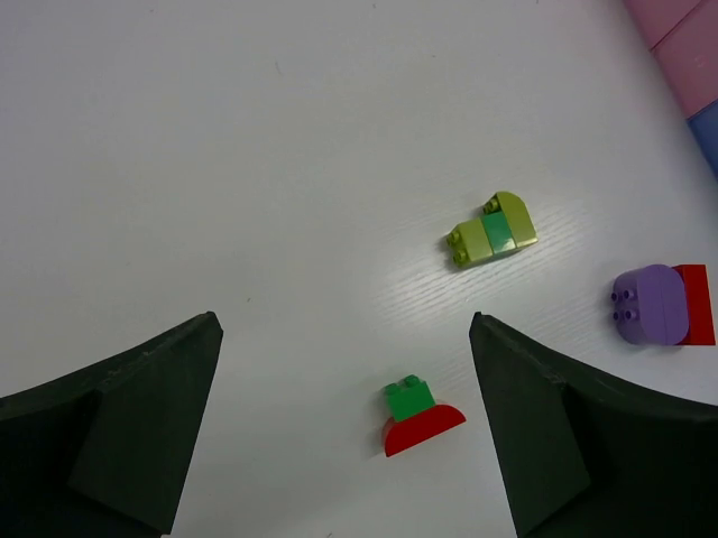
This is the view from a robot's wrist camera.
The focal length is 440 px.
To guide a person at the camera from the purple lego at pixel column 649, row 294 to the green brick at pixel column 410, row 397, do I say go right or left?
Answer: left
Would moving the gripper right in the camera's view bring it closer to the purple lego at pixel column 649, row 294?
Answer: yes
